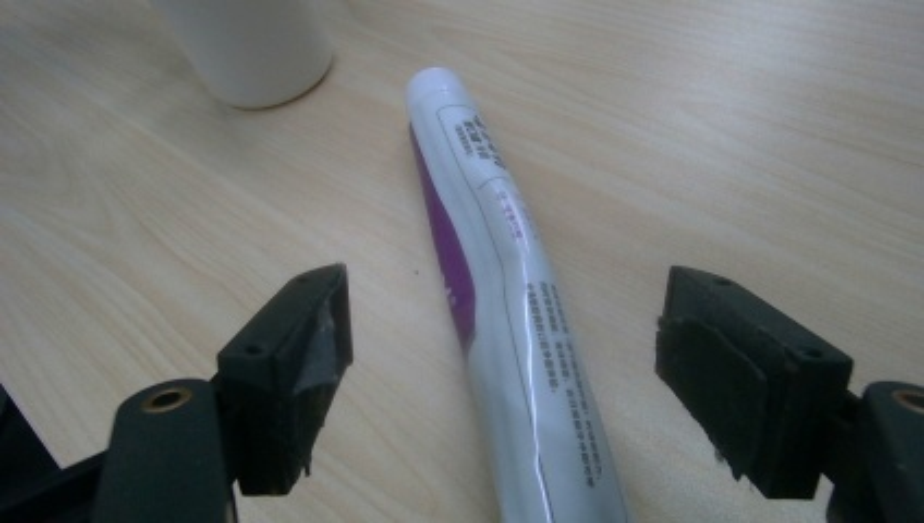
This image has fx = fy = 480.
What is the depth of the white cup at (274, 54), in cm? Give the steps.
Real size ≈ 7.0 cm
Edges: (186, 54), (332, 54)
Size in the image = 332 - 186 = 146 px
Distance = focal length · real size / size in the image = 480 · 7.0 / 146 = 23.0 cm
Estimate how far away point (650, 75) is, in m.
0.225
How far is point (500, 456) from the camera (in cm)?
11.4
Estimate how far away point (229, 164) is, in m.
0.226
